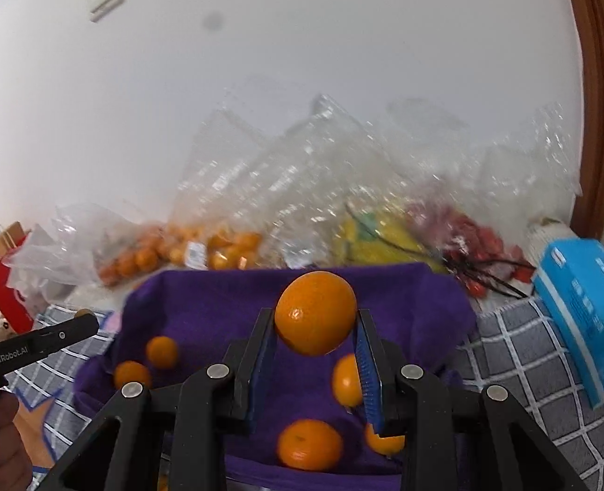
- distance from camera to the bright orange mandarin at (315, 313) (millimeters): 106
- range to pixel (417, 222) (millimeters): 297
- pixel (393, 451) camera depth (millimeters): 145
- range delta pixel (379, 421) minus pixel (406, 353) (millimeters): -156
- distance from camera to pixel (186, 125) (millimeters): 400
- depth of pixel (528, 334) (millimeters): 193
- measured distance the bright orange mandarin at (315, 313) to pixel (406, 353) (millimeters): 157
